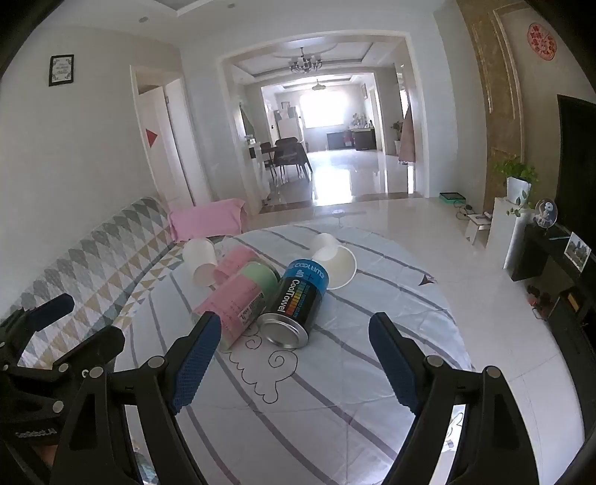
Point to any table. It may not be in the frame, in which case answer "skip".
(335, 392)
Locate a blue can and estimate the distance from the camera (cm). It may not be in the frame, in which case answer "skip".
(298, 302), 26.1 centimeters
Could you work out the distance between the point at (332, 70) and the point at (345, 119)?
Roughly 130.9 centimeters
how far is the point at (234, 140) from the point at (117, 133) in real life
Roughly 138.7 centimeters
